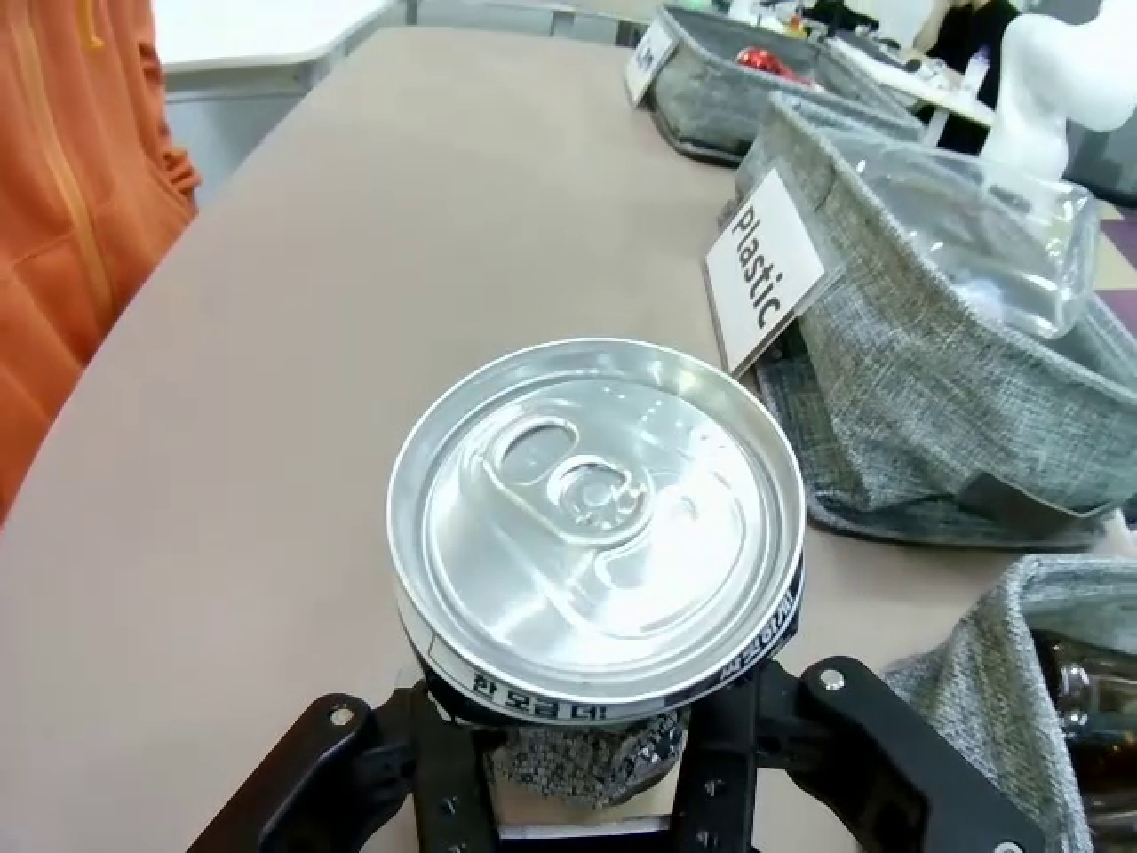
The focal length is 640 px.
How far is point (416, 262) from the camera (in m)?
0.343
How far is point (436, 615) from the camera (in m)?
0.078
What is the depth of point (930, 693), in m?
0.181
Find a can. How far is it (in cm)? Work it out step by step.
Position in the image: (597, 496)
Edges: (388, 533), (802, 533)
Apparent size = 802 - 388 = 414 px
Actual size ≈ 5.6 cm
Distance from the camera = focal length × actual size / apparent size = 640 × 5.6 / 414 = 8.7 cm
